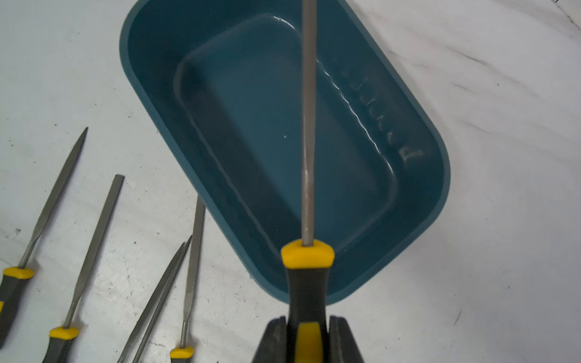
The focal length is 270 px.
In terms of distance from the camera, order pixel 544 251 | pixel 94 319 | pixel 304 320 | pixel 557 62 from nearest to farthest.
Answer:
pixel 304 320 → pixel 94 319 → pixel 544 251 → pixel 557 62

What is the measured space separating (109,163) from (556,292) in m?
0.43

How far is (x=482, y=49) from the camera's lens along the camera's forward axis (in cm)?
28.5

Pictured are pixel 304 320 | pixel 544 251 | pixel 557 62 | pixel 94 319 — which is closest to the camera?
pixel 304 320

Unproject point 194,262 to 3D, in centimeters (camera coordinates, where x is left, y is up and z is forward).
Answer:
(8.0, -6.4, 23.6)

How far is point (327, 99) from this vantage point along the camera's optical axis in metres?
0.26

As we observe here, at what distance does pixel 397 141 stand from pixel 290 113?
103mm

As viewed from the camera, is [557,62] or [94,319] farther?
[557,62]

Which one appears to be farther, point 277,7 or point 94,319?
point 277,7

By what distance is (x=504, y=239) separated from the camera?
0.819ft

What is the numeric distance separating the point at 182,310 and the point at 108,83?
201 mm

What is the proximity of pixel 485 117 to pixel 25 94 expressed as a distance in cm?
43.9

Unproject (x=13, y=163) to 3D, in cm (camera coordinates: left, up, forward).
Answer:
(23.2, 1.4, 24.6)

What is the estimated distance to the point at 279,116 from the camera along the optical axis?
259 millimetres

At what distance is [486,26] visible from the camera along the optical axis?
0.29m

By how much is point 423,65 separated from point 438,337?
24.9 cm

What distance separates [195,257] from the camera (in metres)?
0.24

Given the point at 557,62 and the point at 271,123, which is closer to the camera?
the point at 271,123

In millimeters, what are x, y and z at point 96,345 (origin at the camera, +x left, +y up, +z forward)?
(152, -120, 225)

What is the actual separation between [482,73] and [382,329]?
0.881 feet

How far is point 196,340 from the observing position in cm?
22.8

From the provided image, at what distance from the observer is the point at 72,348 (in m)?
0.23

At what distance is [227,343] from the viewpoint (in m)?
0.23
